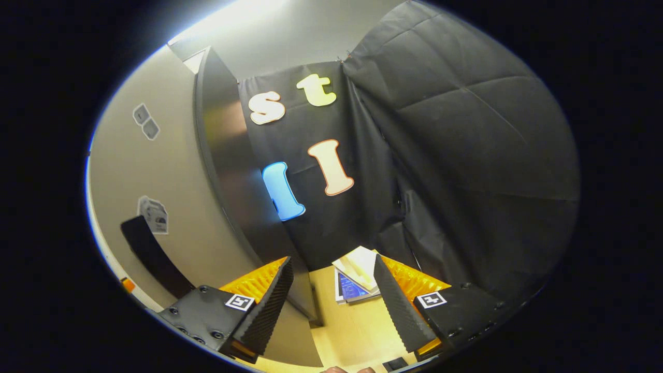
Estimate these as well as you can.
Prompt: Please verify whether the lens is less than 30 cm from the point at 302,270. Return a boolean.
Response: false

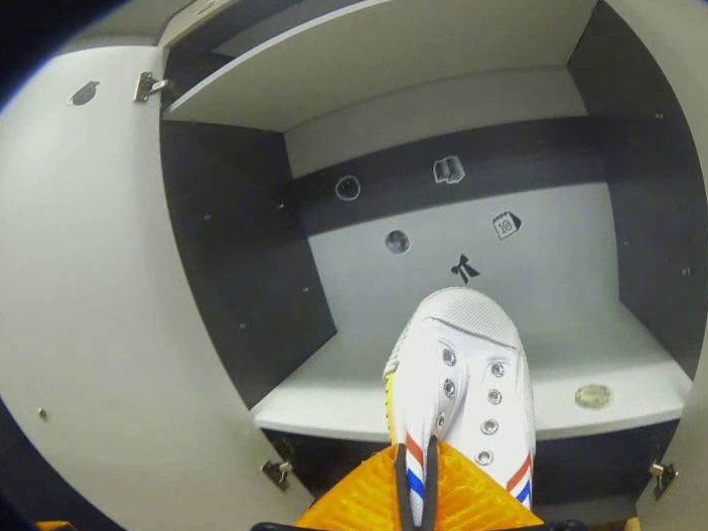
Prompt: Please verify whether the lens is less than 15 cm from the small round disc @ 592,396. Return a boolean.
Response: false

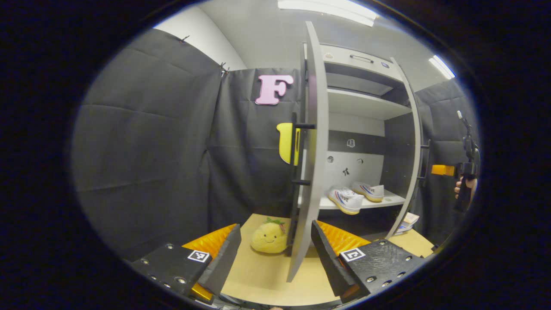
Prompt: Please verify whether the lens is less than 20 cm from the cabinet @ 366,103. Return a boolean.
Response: false

